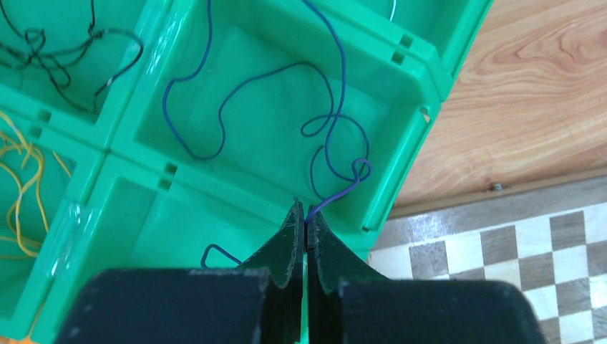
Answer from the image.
Estimate depth: point <174, 163>. (in cm) -> 17.3 cm
Is point <69, 142> or is point <89, 72> the farther one from the camera? -> point <89, 72>
Estimate depth: point <253, 26>. (in cm) -> 21.7 cm
What's the distance to point <141, 38> from the camera position in cm? -> 16.1 cm
How much distance separates the camera from point <407, 87> in cm? -> 19.6 cm
What's the camera depth reading for point <434, 36> in cm? -> 23.2 cm
